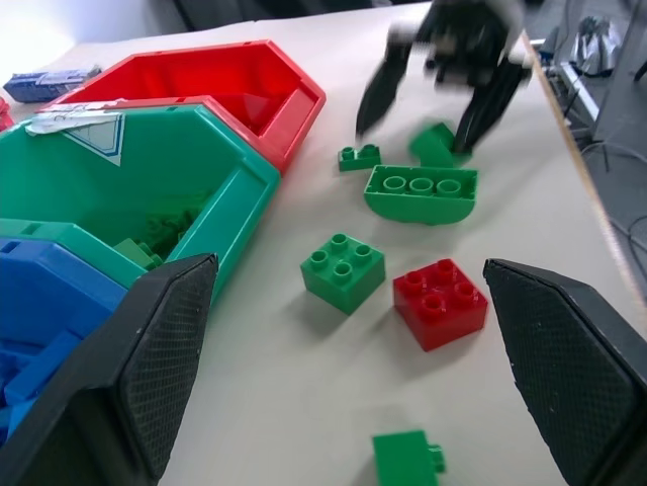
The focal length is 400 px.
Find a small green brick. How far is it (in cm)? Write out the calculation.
Position in the image: (407, 457)
Edge pixels: (375, 458), (443, 458)
Size in pixels = 443 - 375 = 68 px
Real size: about 2.5 cm
Distance from the camera = focal length * real size / size in pixels = 400 * 2.5 / 68 = 14.7 cm
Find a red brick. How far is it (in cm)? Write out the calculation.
Position in the image: (441, 303)
Edge pixels: (425, 267), (456, 339)
Size in pixels = sqrt((456 - 425)^2 + (339 - 267)^2) = 78 px
Real size: about 3.7 cm
Distance from the camera = focal length * real size / size in pixels = 400 * 3.7 / 78 = 19.0 cm
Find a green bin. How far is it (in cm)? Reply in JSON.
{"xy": [243, 186], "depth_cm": 23.4}
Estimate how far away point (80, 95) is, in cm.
31.0
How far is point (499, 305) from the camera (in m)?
0.097
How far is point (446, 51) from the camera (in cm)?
25.8
